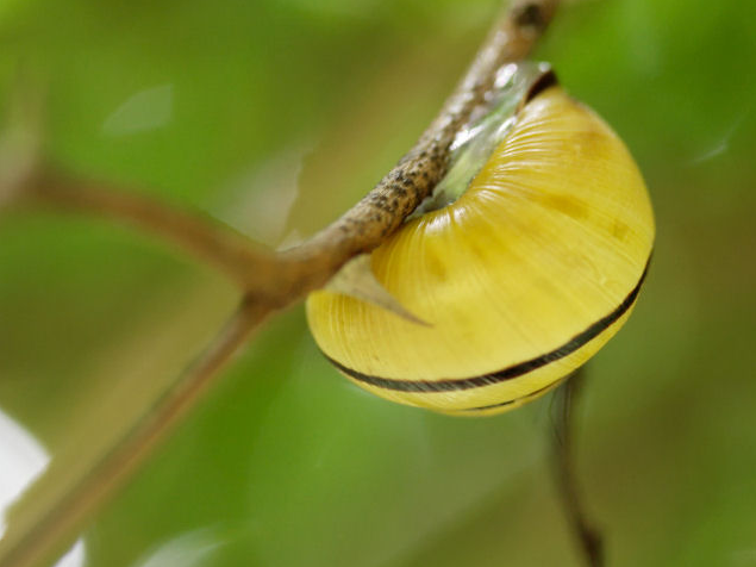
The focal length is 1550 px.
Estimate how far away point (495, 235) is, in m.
0.078
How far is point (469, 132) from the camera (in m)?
0.089
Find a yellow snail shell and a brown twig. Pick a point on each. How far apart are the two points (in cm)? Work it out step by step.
Yellow snail shell: at (503, 270), depth ≈ 7.8 cm
Brown twig: at (575, 508), depth ≈ 8.2 cm
Offset in the image plane ≈ 1.3 cm
Depth offset = 8.2 − 7.8 = 0.4 cm
Straight-line distance = √(offset in the image plane² + depth offset²) = √(1.3² + 0.4²) = 1.4 cm
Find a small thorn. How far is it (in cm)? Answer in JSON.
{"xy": [368, 288], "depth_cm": 7.4}
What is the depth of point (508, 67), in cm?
8.8
